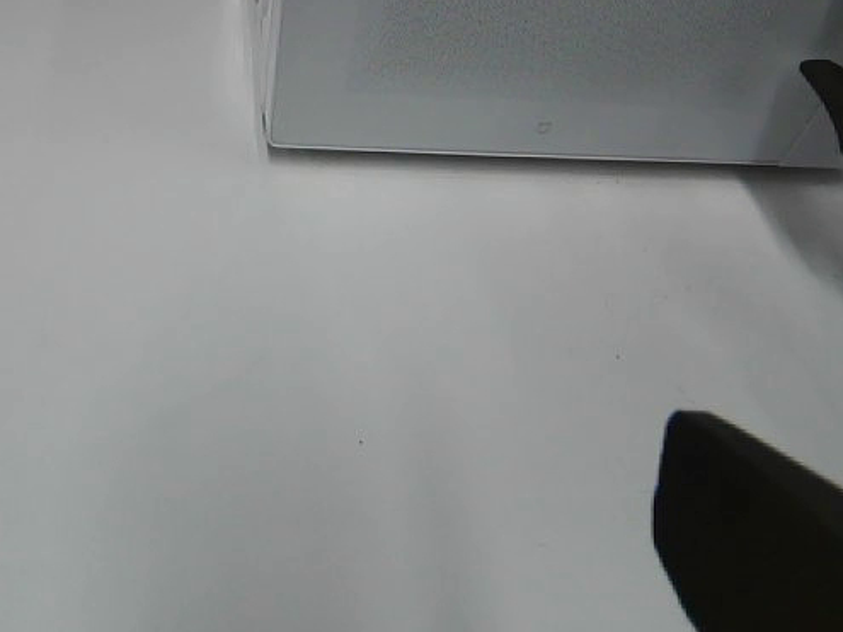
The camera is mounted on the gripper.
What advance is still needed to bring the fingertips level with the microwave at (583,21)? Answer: Close to 15 in.
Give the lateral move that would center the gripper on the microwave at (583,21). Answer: It's 6 in to the right.
